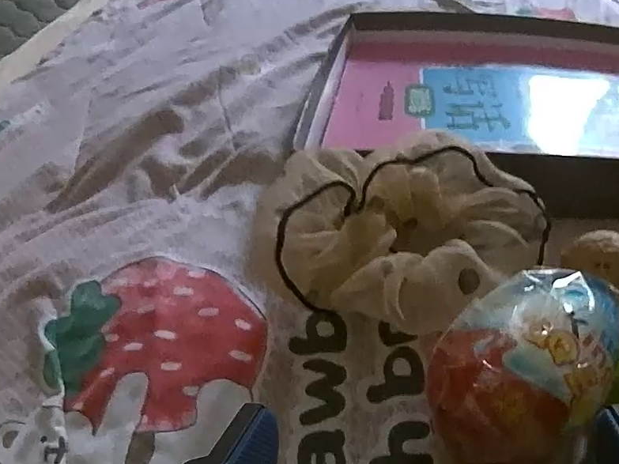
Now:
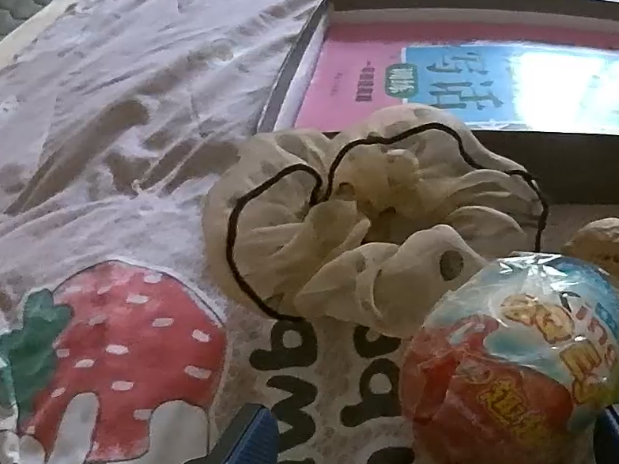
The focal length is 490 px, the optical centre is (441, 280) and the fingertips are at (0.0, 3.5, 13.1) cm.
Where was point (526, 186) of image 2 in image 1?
[532, 203]
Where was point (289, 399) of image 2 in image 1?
[323, 379]
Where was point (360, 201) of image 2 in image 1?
[388, 213]
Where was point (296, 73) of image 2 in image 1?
[323, 92]
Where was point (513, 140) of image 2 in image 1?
[521, 161]
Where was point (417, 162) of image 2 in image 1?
[437, 180]
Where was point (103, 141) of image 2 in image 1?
[140, 147]
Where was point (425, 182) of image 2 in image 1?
[444, 197]
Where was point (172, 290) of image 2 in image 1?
[216, 284]
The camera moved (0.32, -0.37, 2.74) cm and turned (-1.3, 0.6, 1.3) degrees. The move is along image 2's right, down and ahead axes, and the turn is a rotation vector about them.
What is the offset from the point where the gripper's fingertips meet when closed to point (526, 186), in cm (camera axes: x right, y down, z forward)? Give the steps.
Same point in image 1: (532, 203)
Lens distortion: small
Corrected for the turn = (532, 203) rotated by (1.3, -0.6, -1.3) degrees = (525, 190)
Parallax in y = 190 − 186 = 4 px, too small to triangulate
Depth ≈ 16.5 cm
Right of the camera = (x − centre x) × depth ÷ focal length = (526 − 441) × 16.5 ÷ 490 = 2.9 cm
Down from the camera = (y − centre y) × depth ÷ focal length = (186 − 280) × 16.5 ÷ 490 = -3.2 cm
Offset = (right, down, depth) − fingertips = (2.9, -3.2, 16.5) − (0.0, 3.5, 13.1) = (2.9, -6.7, 3.4) cm
Would closing now pinch that exact spot? no
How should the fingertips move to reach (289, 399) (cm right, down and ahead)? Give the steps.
Same point in image 1: (323, 379)
Lens distortion: too large to triangulate
Depth ≈ 14.5 cm
Right of the camera ≈ -4.7 cm
Down from the camera ≈ 3.7 cm
Offset = (right, down, depth) − fingertips = (-4.7, 3.7, 14.5) − (0.0, 3.5, 13.1) = (-4.7, 0.2, 1.4) cm
Would closing now pinch that exact spot? maybe
